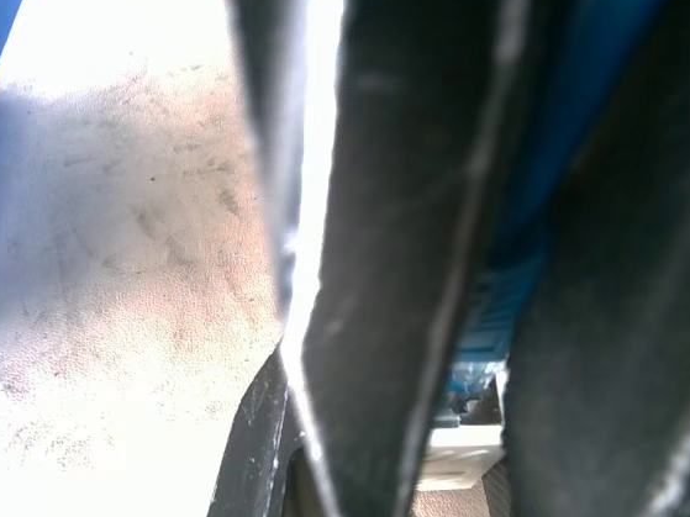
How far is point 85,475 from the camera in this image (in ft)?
0.287

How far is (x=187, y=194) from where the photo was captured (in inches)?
4.71

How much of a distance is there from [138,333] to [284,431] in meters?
0.052

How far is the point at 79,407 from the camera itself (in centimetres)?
9.4

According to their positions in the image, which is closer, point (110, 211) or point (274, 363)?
point (274, 363)

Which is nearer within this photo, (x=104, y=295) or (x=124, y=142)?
(x=104, y=295)

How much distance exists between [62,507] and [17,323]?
0.131ft

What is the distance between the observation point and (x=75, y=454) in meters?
0.090

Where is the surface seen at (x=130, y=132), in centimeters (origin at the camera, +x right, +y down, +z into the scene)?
(-5.6, -3.3, 12.9)

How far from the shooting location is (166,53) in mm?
145

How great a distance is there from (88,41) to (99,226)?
0.068m

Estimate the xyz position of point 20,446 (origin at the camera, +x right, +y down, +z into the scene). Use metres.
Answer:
(-0.060, 0.035, 0.090)

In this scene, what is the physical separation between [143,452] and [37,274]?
0.159 ft

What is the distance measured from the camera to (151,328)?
103 millimetres

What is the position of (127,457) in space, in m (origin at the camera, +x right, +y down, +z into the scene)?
(-0.040, 0.036, 0.089)

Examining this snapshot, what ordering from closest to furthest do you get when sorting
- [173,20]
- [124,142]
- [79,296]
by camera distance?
[79,296] < [124,142] < [173,20]

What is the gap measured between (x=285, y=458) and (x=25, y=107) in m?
0.125

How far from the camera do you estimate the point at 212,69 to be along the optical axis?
142 mm

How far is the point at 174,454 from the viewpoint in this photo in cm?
9.0

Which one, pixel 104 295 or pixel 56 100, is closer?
pixel 104 295

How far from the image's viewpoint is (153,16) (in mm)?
153

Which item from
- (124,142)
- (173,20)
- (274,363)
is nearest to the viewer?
(274,363)
